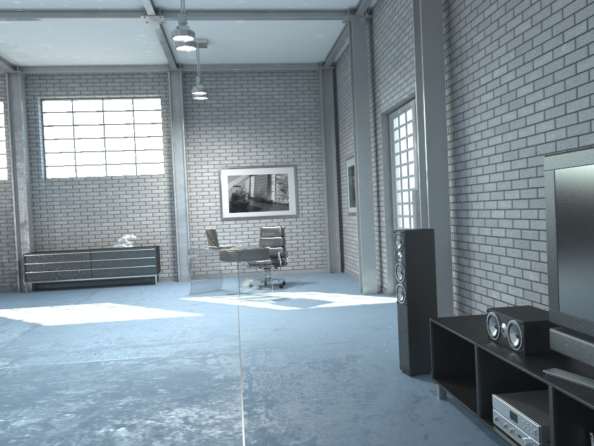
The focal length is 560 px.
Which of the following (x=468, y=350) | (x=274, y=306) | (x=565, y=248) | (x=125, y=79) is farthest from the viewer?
(x=125, y=79)

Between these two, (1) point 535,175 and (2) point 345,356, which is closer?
(1) point 535,175

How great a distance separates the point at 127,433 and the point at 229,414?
60 cm

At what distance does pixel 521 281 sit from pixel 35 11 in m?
6.86

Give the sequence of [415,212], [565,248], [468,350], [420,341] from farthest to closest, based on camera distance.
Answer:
[415,212], [420,341], [468,350], [565,248]

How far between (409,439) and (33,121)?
9629 mm

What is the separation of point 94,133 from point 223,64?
2.76 meters

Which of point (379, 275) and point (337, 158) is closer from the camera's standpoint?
point (379, 275)

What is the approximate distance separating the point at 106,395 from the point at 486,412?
8.31 ft

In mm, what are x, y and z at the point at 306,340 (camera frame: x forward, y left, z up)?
(5264, -87, -1102)

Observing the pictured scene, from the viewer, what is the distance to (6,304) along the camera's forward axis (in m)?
8.56

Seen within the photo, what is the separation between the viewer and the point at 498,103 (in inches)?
169

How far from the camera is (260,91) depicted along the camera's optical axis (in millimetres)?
10766

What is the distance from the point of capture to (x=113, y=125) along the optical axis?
1067 centimetres

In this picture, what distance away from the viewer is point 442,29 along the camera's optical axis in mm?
5041

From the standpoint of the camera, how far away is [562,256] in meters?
2.38

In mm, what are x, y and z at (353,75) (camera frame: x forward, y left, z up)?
(8009, -810, 2102)

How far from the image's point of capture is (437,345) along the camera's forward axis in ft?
11.7

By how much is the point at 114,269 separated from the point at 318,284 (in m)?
3.69

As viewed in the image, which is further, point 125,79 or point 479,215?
point 125,79

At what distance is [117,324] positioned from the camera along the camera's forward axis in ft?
21.5

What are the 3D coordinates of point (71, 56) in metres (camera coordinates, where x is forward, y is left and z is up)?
(9.60, 3.83, 2.82)

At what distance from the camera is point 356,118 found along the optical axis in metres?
7.81
